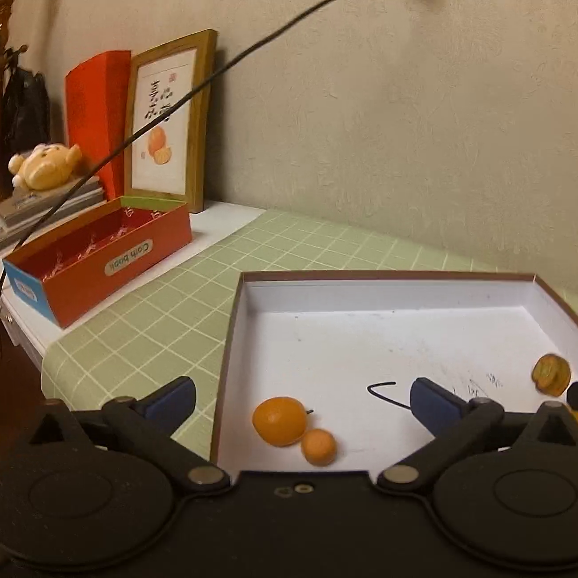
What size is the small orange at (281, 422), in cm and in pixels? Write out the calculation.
Physical span ≈ 3.1 cm
Edges: (269, 398), (292, 443)
Apparent span = √((292 - 269)² + (443 - 398)²) = 51 px
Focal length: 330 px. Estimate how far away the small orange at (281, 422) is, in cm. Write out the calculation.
Depth = focal length · physical span / apparent span = 330 · 3.1 / 51 = 20.1 cm
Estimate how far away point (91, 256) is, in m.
0.300
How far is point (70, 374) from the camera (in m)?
0.236
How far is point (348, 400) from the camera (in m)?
0.232
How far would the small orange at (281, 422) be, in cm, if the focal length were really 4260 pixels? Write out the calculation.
Depth = focal length · physical span / apparent span = 4260 · 3.1 / 51 = 258.9 cm
